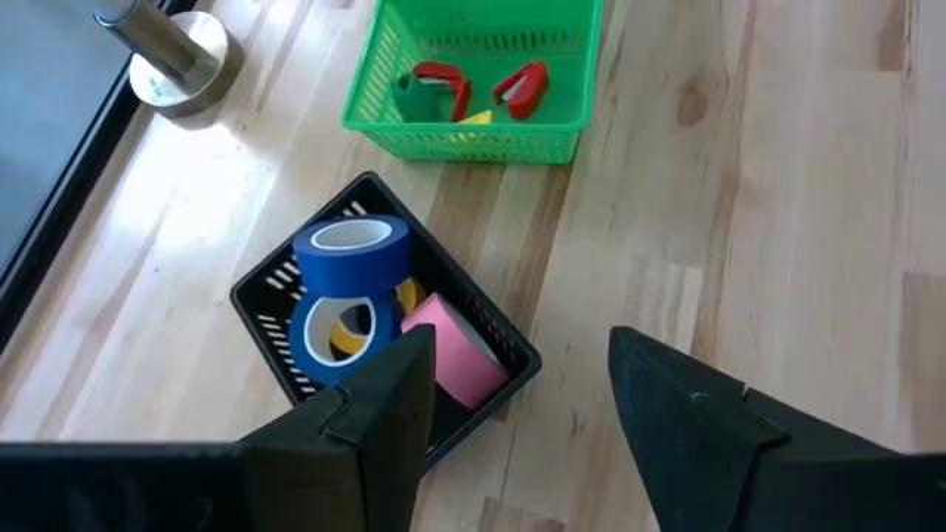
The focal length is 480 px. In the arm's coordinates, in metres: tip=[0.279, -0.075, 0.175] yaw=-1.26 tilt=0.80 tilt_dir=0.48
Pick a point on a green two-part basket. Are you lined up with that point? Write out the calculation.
Green two-part basket: pixel (473, 74)
Spot straight below the gripper: (549, 435)
Offset right in the picture: about -0.040 m
Offset up in the picture: about 0.258 m
Picture right, in the arm's axes = (cos(yaw), sin(yaw)) = (cos(-1.26), sin(-1.26)) = (0.306, -0.952)
Picture up, in the arm's axes = (-sin(yaw), cos(yaw)) = (0.952, 0.306)
Move = offset right * picture right + offset up * picture up = -0.040 * (0.306, -0.952) + 0.258 * (0.952, 0.306) = (0.233, 0.117) m
Goal = tip + move = (0.279, -0.075) + (0.233, 0.117) = (0.512, 0.042) m
Length of the move = sqrt(0.233^2 + 0.117^2) = 0.261 m
Lined up (within 0.02 m)? 0.261 >= 0.02, so no
